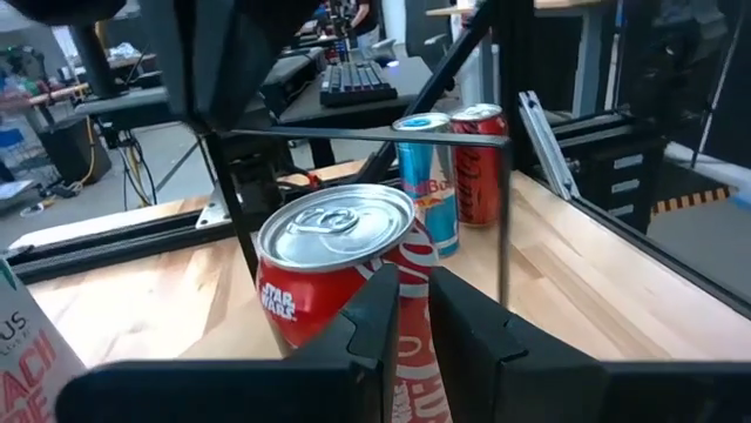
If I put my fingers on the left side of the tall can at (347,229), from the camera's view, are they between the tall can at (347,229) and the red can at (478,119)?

No.

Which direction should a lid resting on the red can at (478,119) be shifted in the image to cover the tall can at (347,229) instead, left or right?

Left.

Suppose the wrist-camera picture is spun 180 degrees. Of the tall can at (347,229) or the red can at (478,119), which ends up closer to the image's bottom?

The red can.

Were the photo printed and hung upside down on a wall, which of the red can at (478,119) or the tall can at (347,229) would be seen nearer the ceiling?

The tall can.

